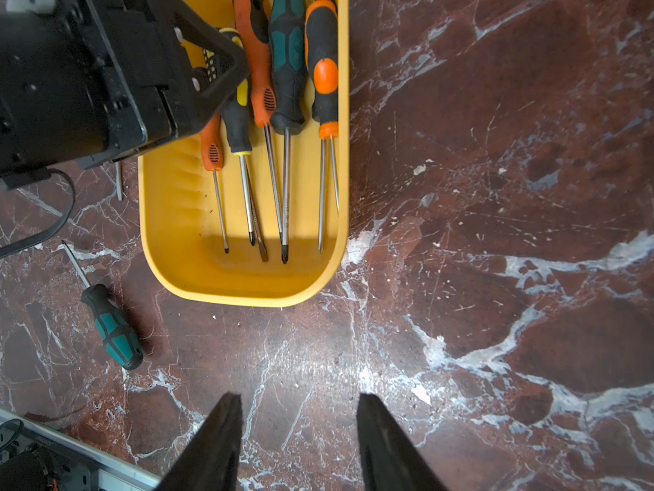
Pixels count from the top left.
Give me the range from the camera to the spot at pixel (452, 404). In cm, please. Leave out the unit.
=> 21.8
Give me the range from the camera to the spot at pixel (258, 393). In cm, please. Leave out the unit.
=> 25.7
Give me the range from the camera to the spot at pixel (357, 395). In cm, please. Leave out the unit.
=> 23.5
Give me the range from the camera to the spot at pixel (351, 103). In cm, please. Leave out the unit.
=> 22.8
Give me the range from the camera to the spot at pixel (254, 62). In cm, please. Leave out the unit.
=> 21.7
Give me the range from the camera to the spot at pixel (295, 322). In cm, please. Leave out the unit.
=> 24.6
